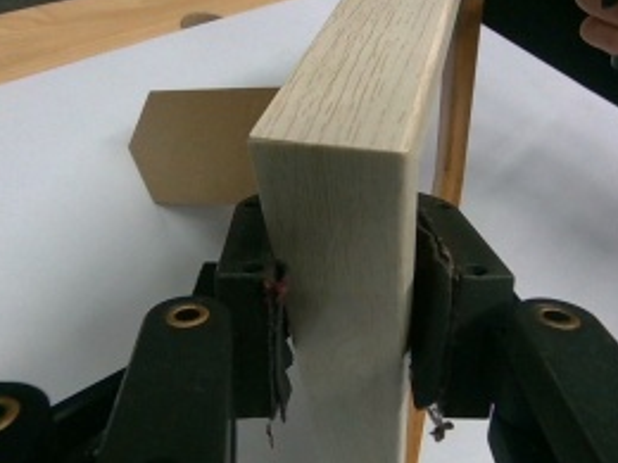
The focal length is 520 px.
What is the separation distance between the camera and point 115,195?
0.927 feet

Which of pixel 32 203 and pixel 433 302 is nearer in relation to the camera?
pixel 433 302

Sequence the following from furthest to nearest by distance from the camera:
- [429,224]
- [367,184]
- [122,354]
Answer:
[122,354] > [429,224] > [367,184]

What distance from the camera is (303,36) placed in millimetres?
440

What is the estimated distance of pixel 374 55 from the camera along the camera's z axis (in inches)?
3.42

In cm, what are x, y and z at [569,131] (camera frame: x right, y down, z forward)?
(22.8, -8.8, 45.4)

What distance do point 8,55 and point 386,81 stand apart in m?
0.372

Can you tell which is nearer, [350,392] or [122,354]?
[350,392]

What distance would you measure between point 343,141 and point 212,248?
0.713 feet

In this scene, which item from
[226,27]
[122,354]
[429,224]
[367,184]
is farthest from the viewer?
[226,27]

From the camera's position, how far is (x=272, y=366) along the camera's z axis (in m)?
0.080

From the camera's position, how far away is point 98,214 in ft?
0.893

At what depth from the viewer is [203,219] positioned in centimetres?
28.8

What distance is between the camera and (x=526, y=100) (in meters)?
0.469

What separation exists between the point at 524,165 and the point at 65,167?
1.078ft

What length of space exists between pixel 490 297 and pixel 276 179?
0.117 feet

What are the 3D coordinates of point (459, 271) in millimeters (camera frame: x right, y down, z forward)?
(22, 6, 77)

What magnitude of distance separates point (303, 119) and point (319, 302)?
0.101 ft

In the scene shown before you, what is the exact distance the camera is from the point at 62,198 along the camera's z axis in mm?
273

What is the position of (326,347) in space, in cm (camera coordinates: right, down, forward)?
(0.3, 2.1, 9.2)

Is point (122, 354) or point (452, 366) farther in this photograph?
point (122, 354)

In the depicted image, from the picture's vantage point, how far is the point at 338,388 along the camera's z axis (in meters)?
0.098

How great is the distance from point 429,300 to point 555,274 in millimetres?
288
